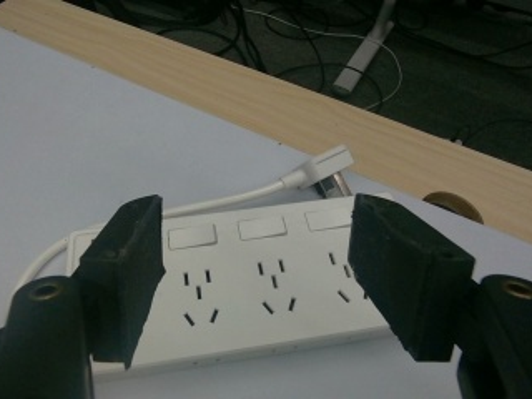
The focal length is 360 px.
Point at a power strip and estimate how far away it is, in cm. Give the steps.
Location: (260, 295)
Opposite edges: (220, 213), (242, 357)
Span in the image = √((242 - 220)² + (357 - 213)²) = 146 px
True span ≈ 8.7 cm
Distance from the camera = focal length · true span / span in the image = 360 · 8.7 / 146 = 21.5 cm
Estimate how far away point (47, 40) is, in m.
0.408
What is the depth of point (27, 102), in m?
0.326
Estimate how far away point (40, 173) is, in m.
0.282
